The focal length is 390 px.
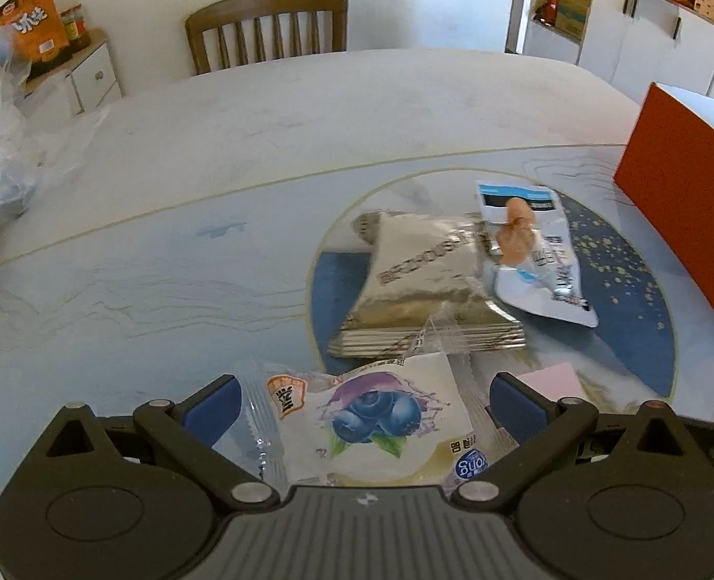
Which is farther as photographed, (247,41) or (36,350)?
(247,41)

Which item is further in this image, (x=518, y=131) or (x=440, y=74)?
(x=440, y=74)

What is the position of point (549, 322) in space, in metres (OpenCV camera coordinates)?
(0.112, 0.019, 0.205)

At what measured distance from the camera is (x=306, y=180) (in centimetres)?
28.7

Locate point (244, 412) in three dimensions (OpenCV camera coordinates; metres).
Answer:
(-0.055, 0.060, 0.177)

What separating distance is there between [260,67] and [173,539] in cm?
53.6

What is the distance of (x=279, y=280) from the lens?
0.228m

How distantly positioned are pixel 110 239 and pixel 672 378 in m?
0.406

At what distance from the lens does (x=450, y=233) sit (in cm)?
18.3

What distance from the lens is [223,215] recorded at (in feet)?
0.869

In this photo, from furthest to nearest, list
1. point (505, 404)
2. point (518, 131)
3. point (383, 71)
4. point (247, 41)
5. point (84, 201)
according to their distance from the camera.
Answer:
point (247, 41)
point (383, 71)
point (518, 131)
point (84, 201)
point (505, 404)

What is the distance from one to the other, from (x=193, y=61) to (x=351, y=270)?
0.995 meters

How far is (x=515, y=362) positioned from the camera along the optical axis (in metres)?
0.191

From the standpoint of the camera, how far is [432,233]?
0.606 ft

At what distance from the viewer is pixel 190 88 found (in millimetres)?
421

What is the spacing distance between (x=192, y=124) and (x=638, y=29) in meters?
2.402

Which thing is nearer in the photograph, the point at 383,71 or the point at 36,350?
the point at 36,350

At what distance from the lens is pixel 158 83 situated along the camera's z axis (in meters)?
0.935

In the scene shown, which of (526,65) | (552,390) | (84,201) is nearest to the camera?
(552,390)

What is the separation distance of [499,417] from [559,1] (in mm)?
3008

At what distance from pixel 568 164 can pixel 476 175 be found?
0.106 m

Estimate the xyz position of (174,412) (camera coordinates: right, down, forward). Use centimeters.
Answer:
(-4.9, 3.3, 9.3)

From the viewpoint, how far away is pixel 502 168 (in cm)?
30.0
